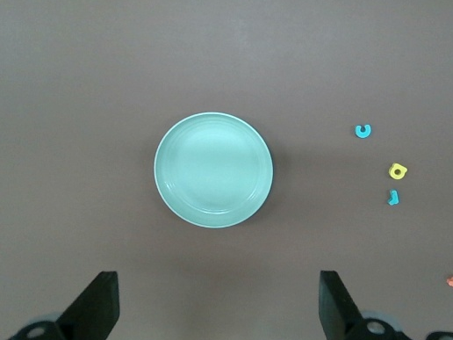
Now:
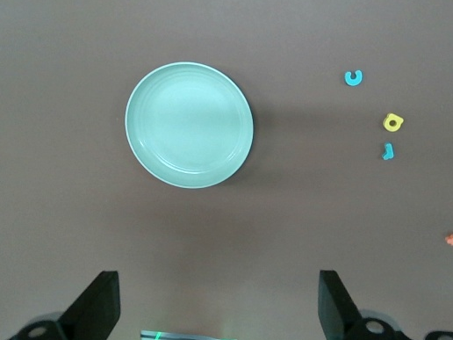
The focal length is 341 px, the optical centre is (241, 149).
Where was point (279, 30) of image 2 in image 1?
[298, 87]
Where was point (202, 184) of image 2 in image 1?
[222, 223]
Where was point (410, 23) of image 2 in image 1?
[412, 86]
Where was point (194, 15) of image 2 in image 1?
[223, 71]
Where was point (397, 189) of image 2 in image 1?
[401, 232]
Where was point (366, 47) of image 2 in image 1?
[374, 104]
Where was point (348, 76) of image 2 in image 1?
[358, 129]
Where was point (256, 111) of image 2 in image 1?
[275, 157]
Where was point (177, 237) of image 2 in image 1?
[193, 275]
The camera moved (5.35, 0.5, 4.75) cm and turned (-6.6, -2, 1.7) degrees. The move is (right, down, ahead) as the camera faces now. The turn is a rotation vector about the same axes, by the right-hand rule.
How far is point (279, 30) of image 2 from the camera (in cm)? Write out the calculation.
Match in image 1: (298, 87)
Lens distortion: small
With the camera's turn undone = (298, 87) rotated by (6.6, 2, -1.7) degrees = (310, 43)
Shift in x = 310 - 279 = 31 px
Pixels from centre = 310 - 241 = 69 px
Depth = (focal length × move right - pixels from centre × move ahead) / shift = (341 × 5.35 - 69 × 4.75) / 31 = (1824.35 - 327.75) / 31 = 1496.6 / 31 = 48.3 cm
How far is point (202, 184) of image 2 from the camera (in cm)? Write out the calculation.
Match in image 1: (222, 223)
Lens distortion: small
With the camera's turn undone = (222, 223) rotated by (6.6, 2, -1.7) degrees = (236, 183)
Shift in x = 236 - 202 = 34 px
Pixels from centre = 236 - 241 = -5 px
Depth = (focal length × move right - pixels from centre × move ahead) / shift = (341 × 5.35 - (-5) × 4.75) / 34 = (1824.35 - (-23.75)) / 34 = 1848.1 / 34 = 54.4 cm
